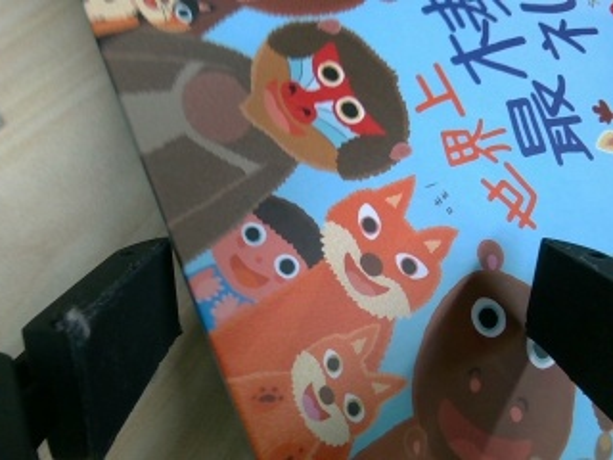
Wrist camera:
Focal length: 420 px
camera-to-spot at (x=29, y=39) distance: 0.126 m
the spot at (x=29, y=39) distance from the spot at (x=135, y=384): 0.112 m
closest between the spot at (x=129, y=138) and the spot at (x=135, y=384): The spot at (x=135, y=384)
camera range to the spot at (x=127, y=370): 0.071 m
the spot at (x=90, y=64) depth: 0.128 m
